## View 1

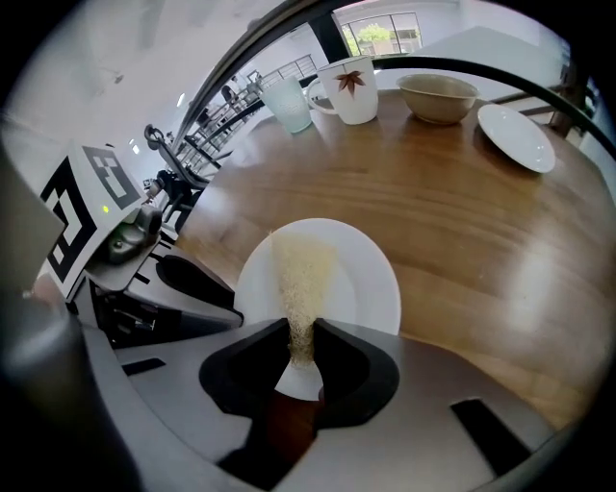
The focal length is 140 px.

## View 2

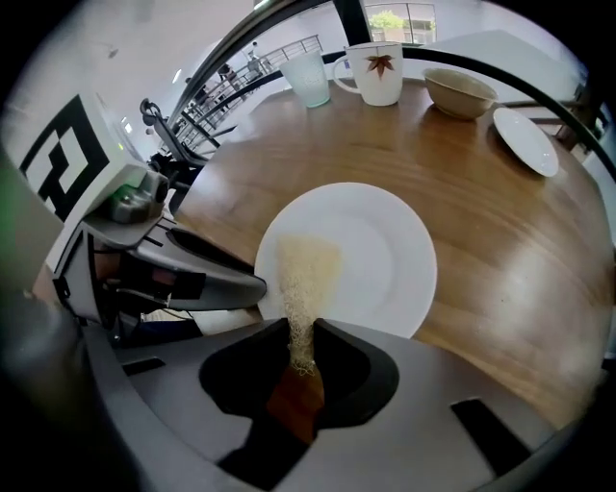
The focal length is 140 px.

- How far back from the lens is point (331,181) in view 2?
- about 15.0 cm
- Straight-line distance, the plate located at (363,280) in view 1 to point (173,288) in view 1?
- about 14.5 cm
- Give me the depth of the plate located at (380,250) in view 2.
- about 10.7 cm
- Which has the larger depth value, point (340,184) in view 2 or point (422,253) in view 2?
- point (340,184) in view 2
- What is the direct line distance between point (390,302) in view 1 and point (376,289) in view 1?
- about 1.2 cm
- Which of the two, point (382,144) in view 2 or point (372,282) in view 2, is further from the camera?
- point (382,144) in view 2
